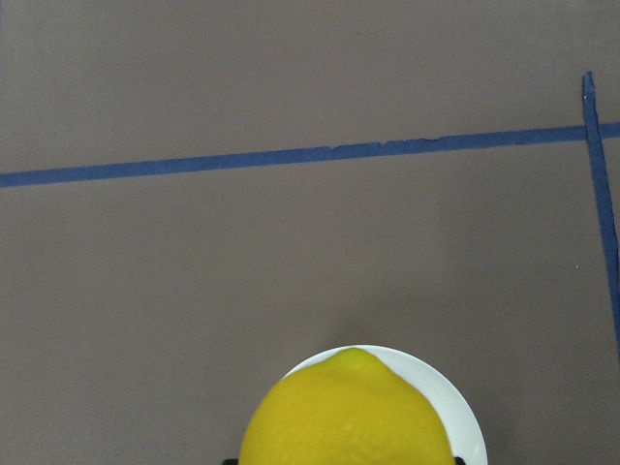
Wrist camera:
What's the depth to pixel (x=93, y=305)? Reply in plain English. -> Close to 29.6 centimetres.
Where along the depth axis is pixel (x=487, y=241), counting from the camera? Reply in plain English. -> Close to 28.3 centimetres.
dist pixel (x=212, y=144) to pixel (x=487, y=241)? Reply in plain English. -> Roughly 19.0 centimetres.
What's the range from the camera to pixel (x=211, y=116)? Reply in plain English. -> Estimated at 30.5 centimetres.
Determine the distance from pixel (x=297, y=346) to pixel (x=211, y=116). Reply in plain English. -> I'd say 16.3 centimetres.
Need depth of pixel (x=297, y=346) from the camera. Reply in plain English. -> Looks like 28.4 centimetres.
